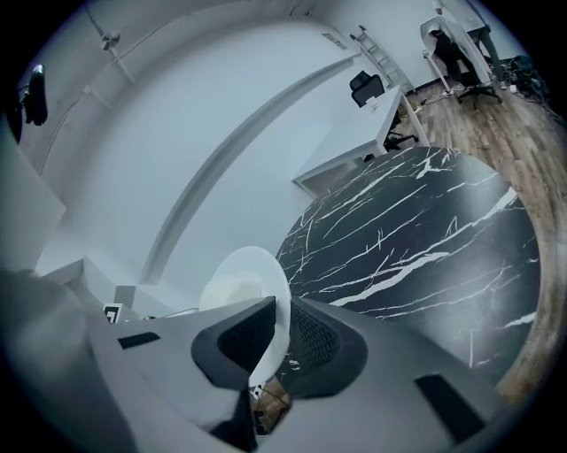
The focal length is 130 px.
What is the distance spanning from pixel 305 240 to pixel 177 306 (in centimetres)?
170.1

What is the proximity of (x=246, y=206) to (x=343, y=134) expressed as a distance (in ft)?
3.42

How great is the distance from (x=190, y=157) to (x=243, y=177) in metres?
0.52

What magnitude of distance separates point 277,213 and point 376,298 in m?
1.20

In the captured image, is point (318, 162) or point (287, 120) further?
point (287, 120)

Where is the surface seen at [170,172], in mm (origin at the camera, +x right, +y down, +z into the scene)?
(-1022, -477, 924)

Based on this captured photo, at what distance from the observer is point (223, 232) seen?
1.21 meters

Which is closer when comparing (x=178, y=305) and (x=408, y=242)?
(x=408, y=242)

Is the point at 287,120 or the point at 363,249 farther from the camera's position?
the point at 287,120

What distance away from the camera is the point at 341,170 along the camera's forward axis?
4.869 ft

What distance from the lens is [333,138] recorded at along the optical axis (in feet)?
3.40

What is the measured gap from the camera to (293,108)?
123.3 cm

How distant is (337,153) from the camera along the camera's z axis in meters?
0.72

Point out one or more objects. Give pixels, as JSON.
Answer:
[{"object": "table", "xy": [416, 239]}, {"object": "plate", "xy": [248, 283]}]

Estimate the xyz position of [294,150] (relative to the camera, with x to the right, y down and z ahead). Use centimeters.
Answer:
(9.9, -80.7, 130.9)

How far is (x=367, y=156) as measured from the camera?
562 millimetres

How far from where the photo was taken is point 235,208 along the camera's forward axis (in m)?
1.22

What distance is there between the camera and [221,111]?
3.157 ft
